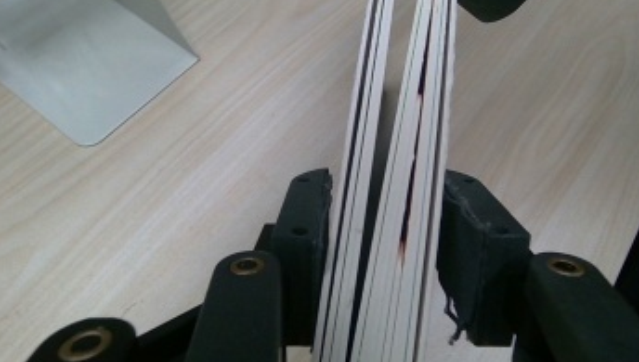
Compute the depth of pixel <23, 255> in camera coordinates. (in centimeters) 20.3
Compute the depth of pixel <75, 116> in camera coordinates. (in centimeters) 23.6
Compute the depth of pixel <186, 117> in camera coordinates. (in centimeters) 23.7
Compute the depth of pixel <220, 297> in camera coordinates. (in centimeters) 6.4
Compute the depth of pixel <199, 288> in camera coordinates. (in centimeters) 19.6
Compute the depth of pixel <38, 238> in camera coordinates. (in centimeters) 20.7
